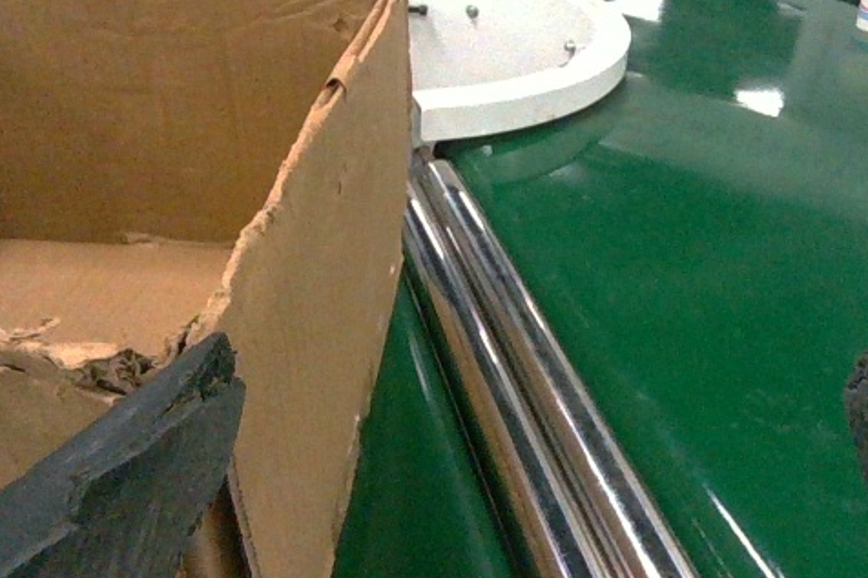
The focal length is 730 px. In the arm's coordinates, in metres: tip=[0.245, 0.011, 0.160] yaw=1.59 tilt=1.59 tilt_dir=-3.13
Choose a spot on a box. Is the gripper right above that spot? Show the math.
Box: pixel (144, 152)
Going straight down, the gripper lands: below the picture
Offset right in the picture ≈ -0.215 m
Offset up in the picture ≈ 0.333 m
Picture right, in the arm's axes = (cos(yaw), sin(yaw)) = (cos(1.59), sin(1.59)) = (-0.019, 1.000)
Picture up, in the arm's axes = (-sin(yaw), cos(yaw)) = (-1.000, -0.019)
Move = offset right * picture right + offset up * picture up = -0.215 * (-0.019, 1.000) + 0.333 * (-1.000, -0.019) = (-0.329, -0.221) m
New position = tip + move = (0.245, 0.011) + (-0.329, -0.221) = (-0.084, -0.210) m
Distance to move = sqrt((-0.329)^2 + (-0.221)^2) = 0.396 m
Lined up (within 0.02 m)? 0.396 >= 0.02, so no
